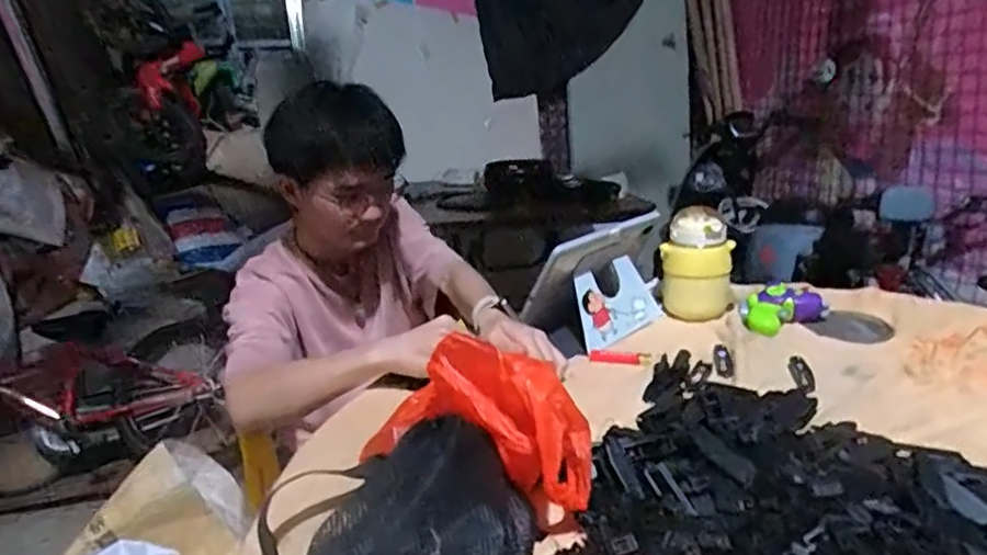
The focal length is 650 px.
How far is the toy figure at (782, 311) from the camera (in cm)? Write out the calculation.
Edges: (741, 321), (820, 294)
Actual size ≈ 12.2 cm
Apparent size = sqrt((820 - 741)^2 + (321 - 294)^2) = 83 px
Depth = focal length * actual size / apparent size = 650 * 12.2 / 83 = 95.5 cm
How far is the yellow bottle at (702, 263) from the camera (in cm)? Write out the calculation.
Edges: (697, 205), (697, 322)
Actual size ≈ 18.0 cm
Apparent size = 322 - 205 = 117 px
Depth = focal length * actual size / apparent size = 650 * 18.0 / 117 = 100.0 cm
